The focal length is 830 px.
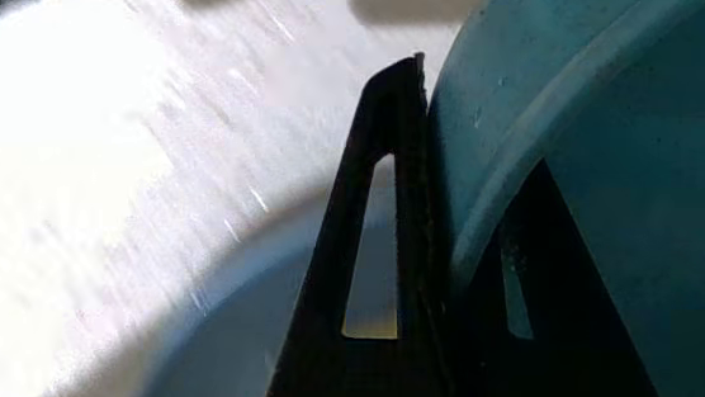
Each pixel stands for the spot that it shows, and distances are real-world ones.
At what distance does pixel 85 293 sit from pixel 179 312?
34 millimetres

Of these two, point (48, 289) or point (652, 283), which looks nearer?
point (652, 283)

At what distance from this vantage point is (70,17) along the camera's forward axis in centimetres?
26.0

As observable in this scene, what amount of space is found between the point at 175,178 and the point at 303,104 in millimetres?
50

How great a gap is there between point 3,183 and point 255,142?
86mm

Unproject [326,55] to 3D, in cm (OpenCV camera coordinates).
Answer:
(-0.8, -4.8, 27.2)

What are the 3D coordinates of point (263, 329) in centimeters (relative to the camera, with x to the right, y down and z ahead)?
(-3.0, 4.4, 28.5)

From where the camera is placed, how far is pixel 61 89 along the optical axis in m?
0.268

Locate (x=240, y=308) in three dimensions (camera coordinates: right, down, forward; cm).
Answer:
(-3.8, 3.7, 28.2)

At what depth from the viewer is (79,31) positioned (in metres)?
0.262

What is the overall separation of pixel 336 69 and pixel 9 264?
131mm

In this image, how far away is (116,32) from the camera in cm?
26.3

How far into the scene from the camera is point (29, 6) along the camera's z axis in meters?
0.258

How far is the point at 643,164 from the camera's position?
163 mm

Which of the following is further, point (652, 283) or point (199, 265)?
point (199, 265)

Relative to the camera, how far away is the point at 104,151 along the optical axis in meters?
0.276

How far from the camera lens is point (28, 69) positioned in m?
0.265

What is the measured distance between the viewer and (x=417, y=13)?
27.2 centimetres

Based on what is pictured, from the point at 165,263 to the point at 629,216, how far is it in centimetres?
17.3

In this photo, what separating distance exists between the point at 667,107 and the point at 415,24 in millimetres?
129
